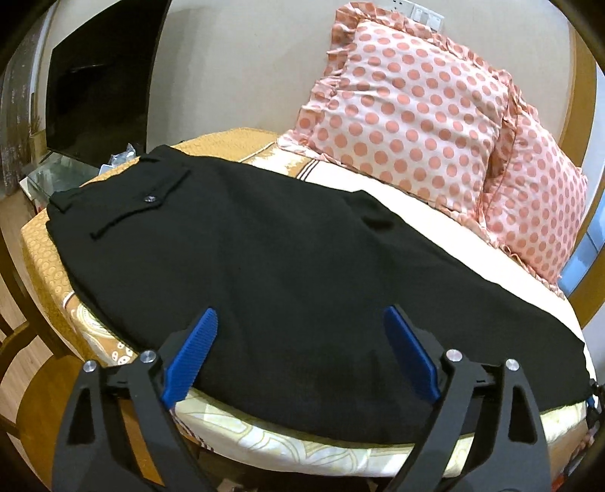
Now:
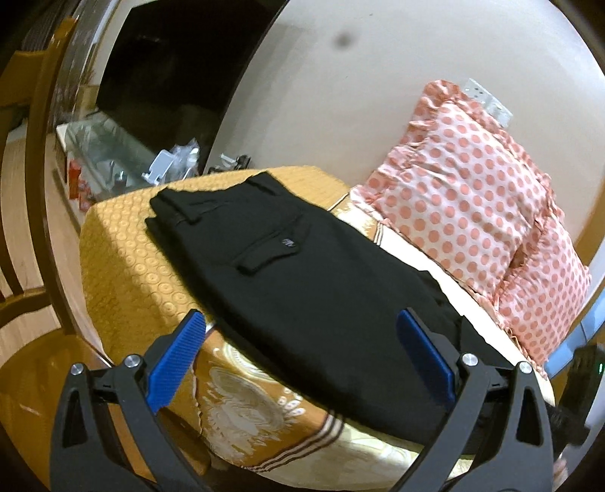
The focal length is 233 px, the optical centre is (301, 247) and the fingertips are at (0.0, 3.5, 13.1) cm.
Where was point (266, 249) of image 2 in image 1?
[118, 211]
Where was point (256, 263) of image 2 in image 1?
[102, 225]
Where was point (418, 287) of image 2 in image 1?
[343, 211]
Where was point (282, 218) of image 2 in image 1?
[159, 180]
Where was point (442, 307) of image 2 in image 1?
[391, 230]
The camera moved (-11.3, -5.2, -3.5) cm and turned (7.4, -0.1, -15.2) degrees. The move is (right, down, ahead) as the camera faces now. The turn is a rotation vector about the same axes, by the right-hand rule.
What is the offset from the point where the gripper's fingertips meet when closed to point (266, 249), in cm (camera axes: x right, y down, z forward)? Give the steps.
In image 1: (118, 211)
Lens distortion: too large to triangulate
Depth ≈ 18.6 cm
Right of the camera = (x − centre x) × depth / focal length = (266 − 301) × 18.6 / 233 = -2.8 cm
Down from the camera = (y − centre y) × depth / focal length = (249 − 247) × 18.6 / 233 = 0.2 cm
From the fingertips = (right, down, depth) − fingertips = (-2.8, 0.2, 18.6) − (0.0, 3.5, 13.1) = (-2.8, -3.3, 5.5) cm
Is that point where the fingertips would close? no
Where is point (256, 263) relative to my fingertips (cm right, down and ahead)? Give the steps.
In image 1: (102, 225)
Lens distortion: too large to triangulate
Depth ≈ 16.8 cm
Right of the camera = (x − centre x) × depth / focal length = (256 − 301) × 16.8 / 233 = -3.2 cm
Down from the camera = (y − centre y) × depth / focal length = (263 − 247) × 16.8 / 233 = 1.2 cm
From the fingertips = (right, down, depth) − fingertips = (-3.2, 1.2, 16.8) − (0.0, 3.5, 13.1) = (-3.2, -2.3, 3.7) cm
Is that point where the fingertips would close? no
